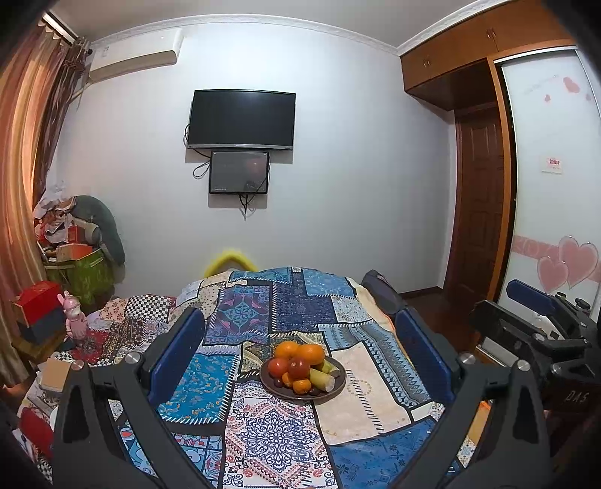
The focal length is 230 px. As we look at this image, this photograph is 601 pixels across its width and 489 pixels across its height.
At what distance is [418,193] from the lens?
1911 millimetres

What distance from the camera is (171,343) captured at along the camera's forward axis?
82 mm

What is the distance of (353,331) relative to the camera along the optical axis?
670 millimetres

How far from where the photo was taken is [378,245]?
6.243ft

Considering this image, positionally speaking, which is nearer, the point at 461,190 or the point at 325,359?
the point at 325,359

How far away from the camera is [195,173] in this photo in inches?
55.26

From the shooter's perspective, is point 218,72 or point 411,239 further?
point 411,239

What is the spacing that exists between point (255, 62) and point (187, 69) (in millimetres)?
519

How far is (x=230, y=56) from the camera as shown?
1.257 meters

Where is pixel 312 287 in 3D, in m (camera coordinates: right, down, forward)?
(0.040, 0.171, 0.870)

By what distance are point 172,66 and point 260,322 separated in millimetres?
1849

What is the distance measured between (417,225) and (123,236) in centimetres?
248.6

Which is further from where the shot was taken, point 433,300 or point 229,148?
point 433,300

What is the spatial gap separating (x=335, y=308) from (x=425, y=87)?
198.6cm

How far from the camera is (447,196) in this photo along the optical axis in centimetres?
203.2

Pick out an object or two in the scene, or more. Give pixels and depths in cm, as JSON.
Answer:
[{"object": "fruit plate", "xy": [302, 391], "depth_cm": 39.2}, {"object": "patchwork quilt", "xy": [271, 432], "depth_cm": 28.8}]

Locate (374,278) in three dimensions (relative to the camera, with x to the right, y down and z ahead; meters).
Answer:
(0.603, 0.300, 1.845)

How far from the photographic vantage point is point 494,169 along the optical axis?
1455 millimetres
